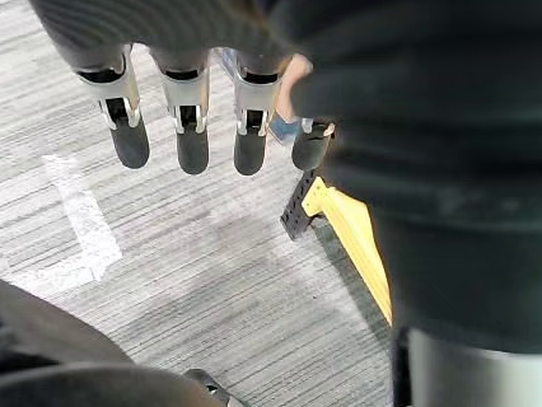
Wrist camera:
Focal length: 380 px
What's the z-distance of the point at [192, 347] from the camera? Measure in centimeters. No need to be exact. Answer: ~56 cm
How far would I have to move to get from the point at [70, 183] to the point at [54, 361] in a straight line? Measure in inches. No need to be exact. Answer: ~26 in
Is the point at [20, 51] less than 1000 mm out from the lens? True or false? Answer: true
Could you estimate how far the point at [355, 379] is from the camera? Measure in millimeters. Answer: ~577 mm
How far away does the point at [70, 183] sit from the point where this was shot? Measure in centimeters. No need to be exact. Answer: ~64 cm
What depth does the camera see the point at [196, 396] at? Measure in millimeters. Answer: ~62 mm
